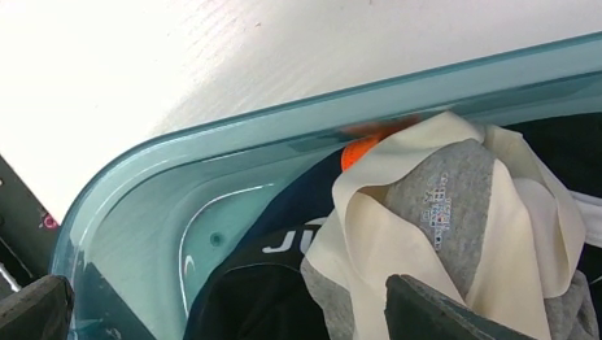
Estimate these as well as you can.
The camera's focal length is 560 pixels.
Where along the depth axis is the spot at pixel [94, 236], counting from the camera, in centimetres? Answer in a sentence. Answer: It's 23.4 centimetres away.
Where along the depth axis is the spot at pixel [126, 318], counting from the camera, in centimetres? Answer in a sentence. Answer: It's 33.2 centimetres away.
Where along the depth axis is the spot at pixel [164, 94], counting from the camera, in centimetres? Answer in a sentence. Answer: It's 30.9 centimetres away.
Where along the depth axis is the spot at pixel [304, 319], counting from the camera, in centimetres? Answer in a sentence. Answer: It's 23.6 centimetres away.
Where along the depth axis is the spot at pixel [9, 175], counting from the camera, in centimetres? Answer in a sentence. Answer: It's 32.6 centimetres away.
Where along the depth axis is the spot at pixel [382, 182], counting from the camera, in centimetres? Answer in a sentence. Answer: It's 21.6 centimetres away.
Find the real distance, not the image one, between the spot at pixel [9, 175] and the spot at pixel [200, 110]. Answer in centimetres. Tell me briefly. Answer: 12.9 centimetres or so.
